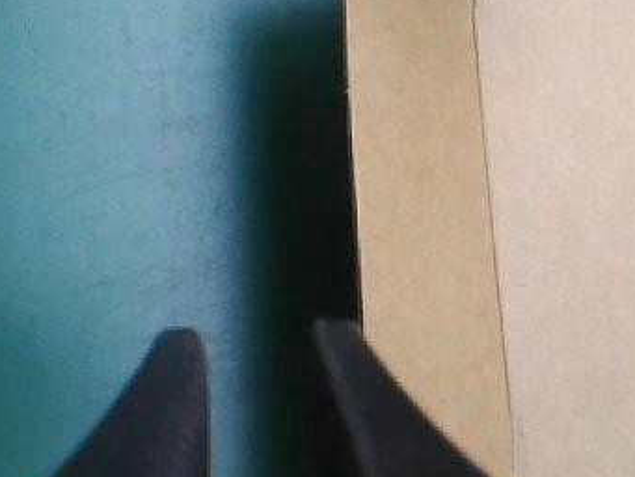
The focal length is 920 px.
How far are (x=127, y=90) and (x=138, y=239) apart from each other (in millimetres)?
48

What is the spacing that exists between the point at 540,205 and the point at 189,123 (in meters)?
0.13

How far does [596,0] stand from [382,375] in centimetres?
28.7

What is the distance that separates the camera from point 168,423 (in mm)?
92

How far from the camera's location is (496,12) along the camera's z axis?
336mm

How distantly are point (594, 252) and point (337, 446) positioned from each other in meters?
0.27

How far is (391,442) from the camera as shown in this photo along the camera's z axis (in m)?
0.09

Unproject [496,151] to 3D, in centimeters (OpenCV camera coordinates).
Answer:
(6.4, -3.1, 33.3)

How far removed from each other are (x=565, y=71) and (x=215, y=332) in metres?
0.16

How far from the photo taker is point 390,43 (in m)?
0.27

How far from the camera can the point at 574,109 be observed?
345 millimetres

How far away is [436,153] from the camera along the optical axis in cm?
29.6

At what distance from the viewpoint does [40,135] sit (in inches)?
10.93

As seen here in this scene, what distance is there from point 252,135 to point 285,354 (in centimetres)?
7.2

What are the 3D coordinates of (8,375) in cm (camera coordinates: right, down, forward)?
(-9.1, 4.0, 27.0)

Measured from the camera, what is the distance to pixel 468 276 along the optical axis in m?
0.31

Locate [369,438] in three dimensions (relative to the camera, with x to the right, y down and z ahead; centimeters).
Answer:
(0.5, 1.9, 9.0)

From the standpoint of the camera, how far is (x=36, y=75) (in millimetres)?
279
